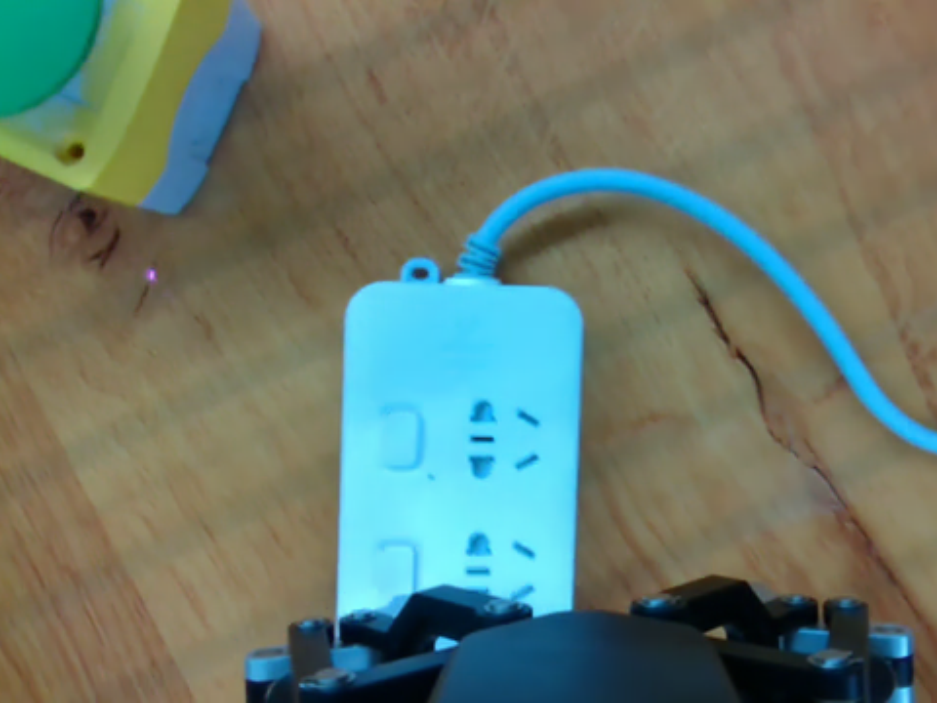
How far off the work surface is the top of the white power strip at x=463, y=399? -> It reaches 3 cm.
